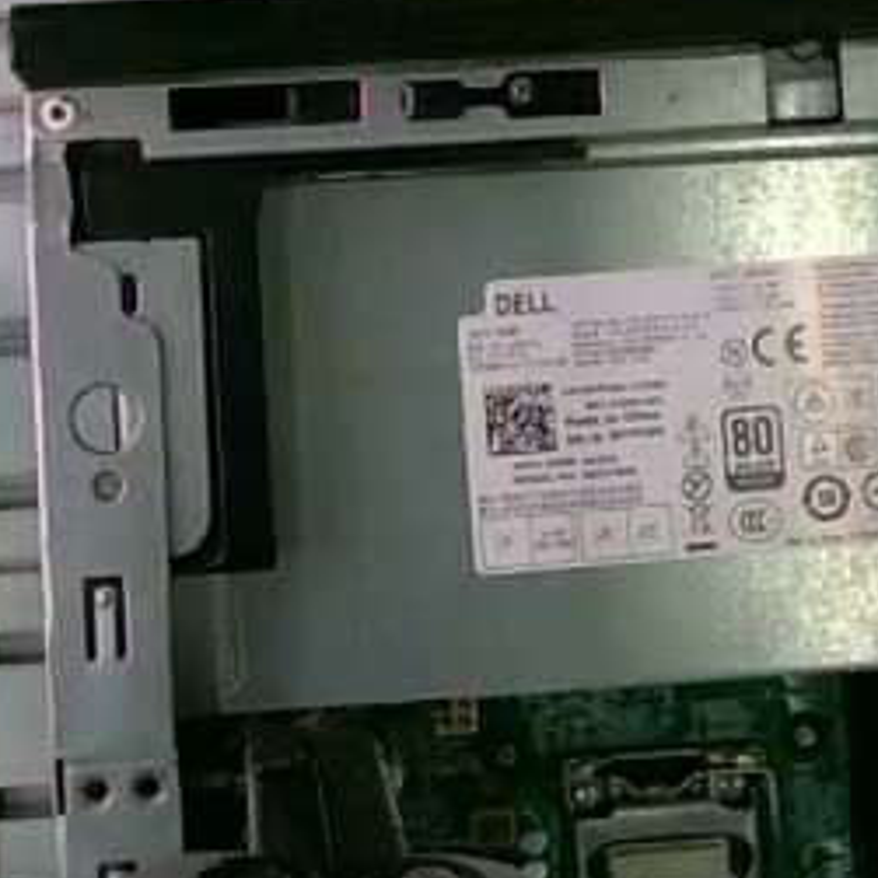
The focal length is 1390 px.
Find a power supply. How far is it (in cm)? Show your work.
Position in the image: (655, 435)
Opposite edges: (607, 154), (643, 684)
Apparent span = √((643 − 607)² + (684 − 154)²) = 531 px
Real span ≈ 7.7 cm
Depth = focal length × real span ÷ apparent span = 1390 × 7.7 ÷ 531 = 20.2 cm
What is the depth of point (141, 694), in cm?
18.4
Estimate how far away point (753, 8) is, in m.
0.192
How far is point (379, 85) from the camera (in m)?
0.192
